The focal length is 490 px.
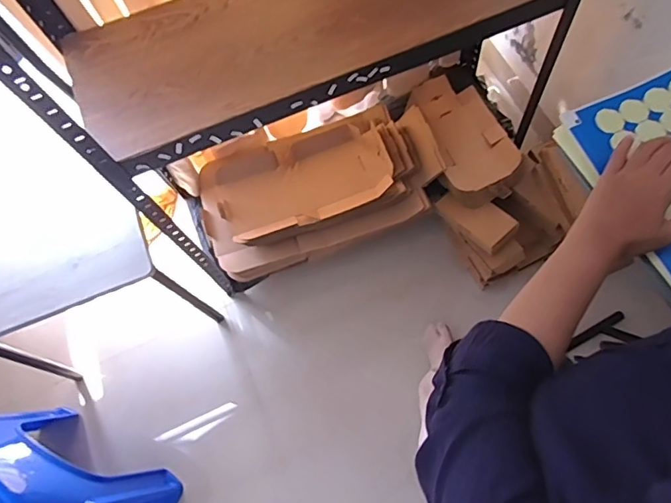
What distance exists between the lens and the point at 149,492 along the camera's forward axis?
3.972 ft

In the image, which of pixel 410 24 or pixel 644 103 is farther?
pixel 410 24

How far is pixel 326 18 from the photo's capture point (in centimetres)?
89.7

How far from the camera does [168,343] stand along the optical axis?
5.253 feet

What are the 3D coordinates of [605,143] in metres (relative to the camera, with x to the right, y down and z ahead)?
(0.286, -0.115, 0.500)

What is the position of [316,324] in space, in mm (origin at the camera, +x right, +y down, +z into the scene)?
(-53, 222, 1505)

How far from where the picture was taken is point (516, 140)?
51.22 inches

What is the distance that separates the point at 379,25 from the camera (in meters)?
0.901

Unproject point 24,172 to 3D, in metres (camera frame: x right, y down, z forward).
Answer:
(-0.676, -0.174, 1.145)

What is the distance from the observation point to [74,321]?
57.67 inches

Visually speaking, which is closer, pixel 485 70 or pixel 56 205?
pixel 56 205

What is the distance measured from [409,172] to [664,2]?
638mm

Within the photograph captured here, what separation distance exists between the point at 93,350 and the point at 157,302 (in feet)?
0.713

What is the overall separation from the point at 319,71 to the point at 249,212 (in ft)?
1.712

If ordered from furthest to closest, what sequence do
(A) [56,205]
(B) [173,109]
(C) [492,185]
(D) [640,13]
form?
(C) [492,185] > (A) [56,205] > (D) [640,13] > (B) [173,109]

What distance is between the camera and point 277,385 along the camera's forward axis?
4.867ft

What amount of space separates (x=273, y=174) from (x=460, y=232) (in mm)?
522

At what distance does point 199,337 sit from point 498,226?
1.008m

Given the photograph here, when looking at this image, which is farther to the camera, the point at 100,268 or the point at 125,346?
the point at 125,346

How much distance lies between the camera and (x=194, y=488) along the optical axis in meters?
1.348

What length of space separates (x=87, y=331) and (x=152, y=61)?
90.3 cm

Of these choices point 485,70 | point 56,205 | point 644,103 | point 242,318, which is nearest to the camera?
point 644,103

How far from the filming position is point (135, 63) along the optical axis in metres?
0.889
